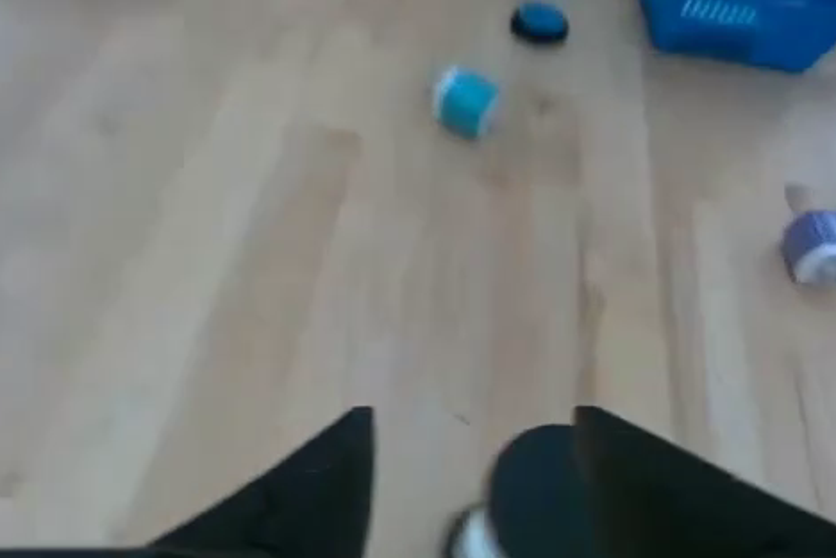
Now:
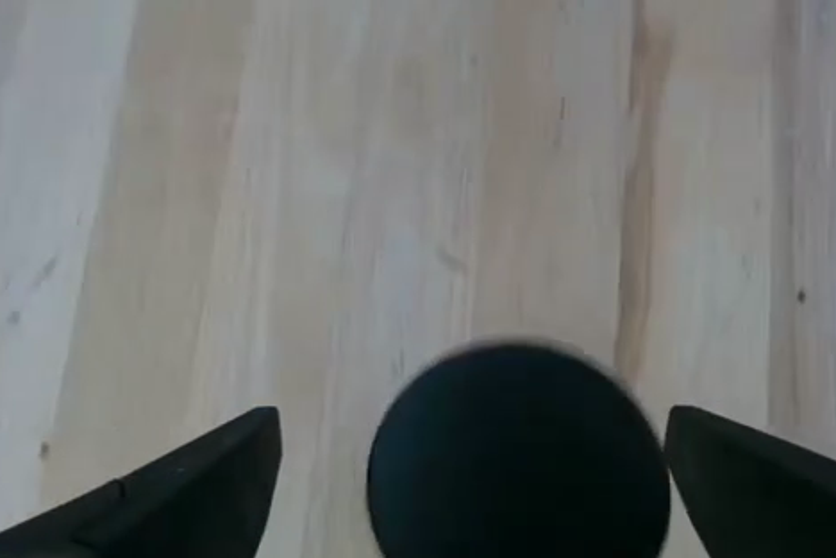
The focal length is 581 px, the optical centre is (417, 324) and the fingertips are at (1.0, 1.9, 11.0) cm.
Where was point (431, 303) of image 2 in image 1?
[452, 446]
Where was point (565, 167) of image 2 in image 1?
[540, 362]
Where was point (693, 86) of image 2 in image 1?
[618, 321]
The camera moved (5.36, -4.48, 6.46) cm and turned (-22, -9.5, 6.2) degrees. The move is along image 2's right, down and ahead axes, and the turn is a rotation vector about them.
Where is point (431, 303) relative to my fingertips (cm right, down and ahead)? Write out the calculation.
Same point in image 1: (452, 446)
Lens distortion: small
Corrected for the turn = (452, 446) rotated by (22, 9.5, -6.2) degrees = (552, 210)
Parallax in x = 552 - 431 = 121 px
Pixels from centre = 552 - 417 = 135 px
Depth = (focal length * move right - pixels from centre * move ahead) / parallax = (581 * 5.36 - 135 * 6.46) / 121 = (3114.16 - 872.1) / 121 = 2242.06 / 121 = 18.5 cm
Right of the camera = (x - centre x) * depth / focal length = (431 - 417) * 18.5 / 581 = 0.4 cm
Down from the camera = (y - centre y) * depth / focal length = (303 - 324) * 18.5 / 581 = -0.7 cm
From the fingertips = (right, down, depth) - fingertips = (0.4, -0.7, 18.5) - (1.0, 1.9, 11.0) = (-0.6, -2.6, 7.5) cm
Between the fingers? no
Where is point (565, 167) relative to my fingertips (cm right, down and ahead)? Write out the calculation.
Same point in image 1: (540, 362)
Lens distortion: small
Corrected for the turn = (540, 362) rotated by (22, 9.5, -6.2) degrees = (647, 107)
Parallax in x = 647 - 565 = 82 px
Pixels from centre = 647 - 417 = 230 px
Depth = (focal length * move right - pixels from centre * move ahead) / parallax = (581 * 5.36 - 230 * 6.46) / 82 = (3114.16 - 1485.8) / 82 = 1628.36 / 82 = 19.9 cm
Right of the camera = (x - centre x) * depth / focal length = (565 - 417) * 19.9 / 581 = 5.1 cm
Down from the camera = (y - centre y) * depth / focal length = (167 - 324) * 19.9 / 581 = -5.4 cm
From the fingertips = (right, down, depth) - fingertips = (5.1, -5.4, 19.9) - (1.0, 1.9, 11.0) = (4.1, -7.3, 8.9) cm
Between the fingers? no
